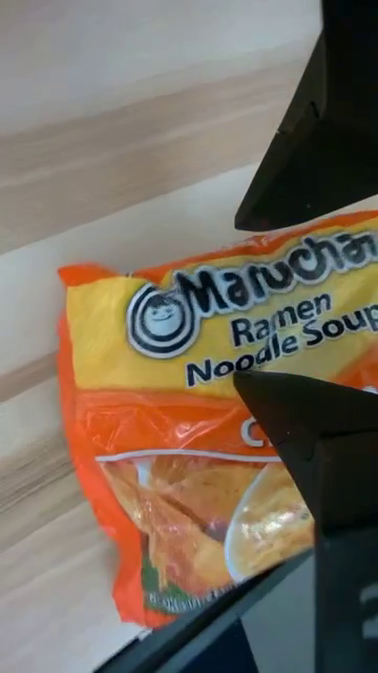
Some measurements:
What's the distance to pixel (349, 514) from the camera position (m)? The picture puts pixel (349, 514) at a depth of 0.037 meters.
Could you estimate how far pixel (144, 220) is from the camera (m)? Looking through the camera, pixel (144, 220) is about 0.128 meters away.
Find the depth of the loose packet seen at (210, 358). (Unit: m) From the lens, the loose packet seen at (210, 358) is about 0.101 meters away.
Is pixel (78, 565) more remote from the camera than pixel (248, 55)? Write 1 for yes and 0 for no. 0
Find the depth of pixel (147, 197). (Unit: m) Pixel (147, 197) is at a depth of 0.129 meters.
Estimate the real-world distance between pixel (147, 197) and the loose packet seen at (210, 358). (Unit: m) The distance from pixel (147, 197) to the loose packet seen at (210, 358) is 0.068 meters.
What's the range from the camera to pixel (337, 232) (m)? The z-distance from the camera to pixel (337, 232) is 0.110 meters.
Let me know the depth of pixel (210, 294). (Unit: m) Pixel (210, 294) appears at a camera distance of 0.101 meters.
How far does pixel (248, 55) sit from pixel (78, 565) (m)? Between pixel (78, 565) and pixel (248, 55), the distance is 0.209 meters.
